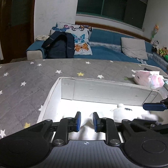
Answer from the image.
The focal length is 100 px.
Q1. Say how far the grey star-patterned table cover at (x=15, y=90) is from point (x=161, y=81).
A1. about 55.6 cm

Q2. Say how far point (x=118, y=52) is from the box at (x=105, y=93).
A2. about 168.7 cm

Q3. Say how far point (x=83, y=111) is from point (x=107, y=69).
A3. about 25.3 cm

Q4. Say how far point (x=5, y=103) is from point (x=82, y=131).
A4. about 23.9 cm

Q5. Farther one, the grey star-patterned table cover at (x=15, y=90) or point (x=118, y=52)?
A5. point (x=118, y=52)

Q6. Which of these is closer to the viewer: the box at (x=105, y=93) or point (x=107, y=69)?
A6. the box at (x=105, y=93)

